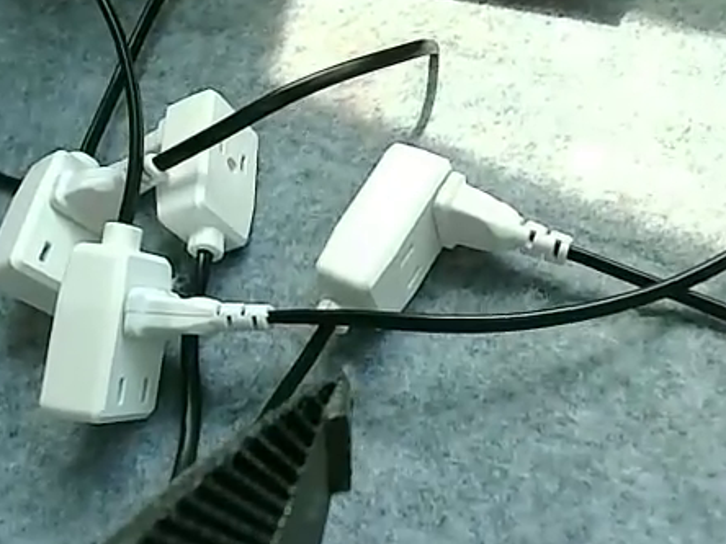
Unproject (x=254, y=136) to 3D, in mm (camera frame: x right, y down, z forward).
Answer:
(-38, -48, 261)

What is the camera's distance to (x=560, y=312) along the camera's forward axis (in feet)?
0.612

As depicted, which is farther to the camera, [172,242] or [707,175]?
[172,242]

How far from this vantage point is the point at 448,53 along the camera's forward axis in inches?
10.55

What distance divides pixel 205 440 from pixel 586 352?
11.0 centimetres

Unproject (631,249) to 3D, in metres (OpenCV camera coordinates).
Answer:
(0.077, -0.007, 0.210)

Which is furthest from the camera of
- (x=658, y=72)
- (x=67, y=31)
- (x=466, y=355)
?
(x=67, y=31)

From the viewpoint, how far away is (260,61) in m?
0.290

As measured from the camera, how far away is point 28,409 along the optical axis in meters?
0.235

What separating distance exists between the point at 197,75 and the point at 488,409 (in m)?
0.180

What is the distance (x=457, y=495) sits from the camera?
0.614ft

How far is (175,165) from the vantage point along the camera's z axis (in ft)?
0.765

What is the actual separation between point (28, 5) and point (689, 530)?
344mm

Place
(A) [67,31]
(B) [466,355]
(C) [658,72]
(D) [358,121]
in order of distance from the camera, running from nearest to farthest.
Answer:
(B) [466,355] → (C) [658,72] → (D) [358,121] → (A) [67,31]

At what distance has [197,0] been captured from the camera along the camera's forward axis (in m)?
0.319

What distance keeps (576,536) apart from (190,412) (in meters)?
0.111

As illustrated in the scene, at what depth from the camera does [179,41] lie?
1.012 ft

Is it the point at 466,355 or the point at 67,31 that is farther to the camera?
the point at 67,31

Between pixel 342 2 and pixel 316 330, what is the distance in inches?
6.09

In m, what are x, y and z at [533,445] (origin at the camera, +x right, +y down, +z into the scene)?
(0.044, 0.045, 0.188)

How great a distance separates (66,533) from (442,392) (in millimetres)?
112

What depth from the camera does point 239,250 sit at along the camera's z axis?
0.806 ft

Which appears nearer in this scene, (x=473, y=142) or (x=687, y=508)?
(x=687, y=508)
